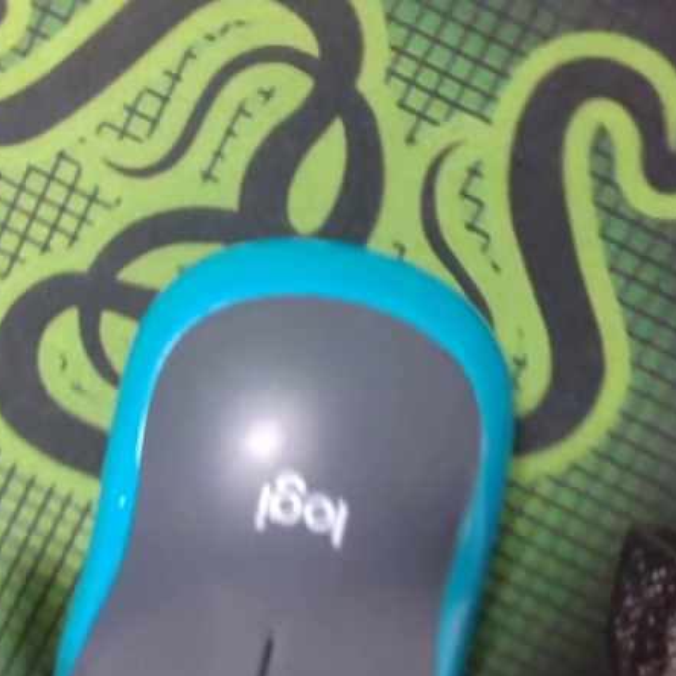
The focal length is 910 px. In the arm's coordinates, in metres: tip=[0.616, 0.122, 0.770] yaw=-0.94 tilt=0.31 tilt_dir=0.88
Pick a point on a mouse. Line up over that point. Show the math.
Mouse: pixel (296, 516)
Spot straight below the gripper: (253, 602)
Offset right in the image ≈ 0.006 m
Offset up in the image ≈ 0.012 m
Image right, in the arm's axes = (cos(yaw), sin(yaw)) = (cos(-0.94), sin(-0.94)) = (0.590, -0.808)
Image up, in the arm's axes = (-sin(yaw), cos(yaw)) = (0.808, 0.590)
Move = offset right · image right + offset up · image up = 0.006 · (0.590, -0.808) + 0.012 · (0.808, 0.590) = (0.013, 0.002) m
Target = tip + move = (0.616, 0.122) + (0.013, 0.002) = (0.629, 0.124) m
Length of the move = √(0.013² + 0.002²) = 0.013 m
Lined up to begin with (within 0.02 m)? 0.013 < 0.02, so yes
